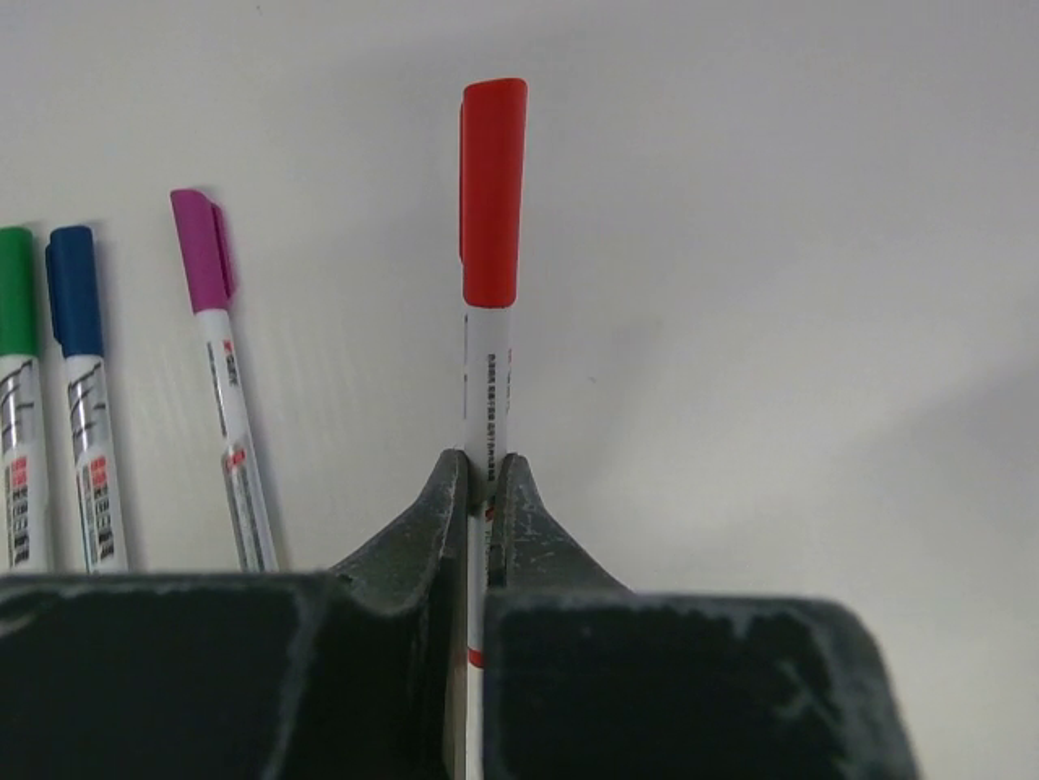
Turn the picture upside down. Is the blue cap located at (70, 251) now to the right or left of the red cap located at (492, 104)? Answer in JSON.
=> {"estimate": "right"}
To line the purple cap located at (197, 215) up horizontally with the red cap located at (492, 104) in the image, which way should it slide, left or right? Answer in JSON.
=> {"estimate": "right"}
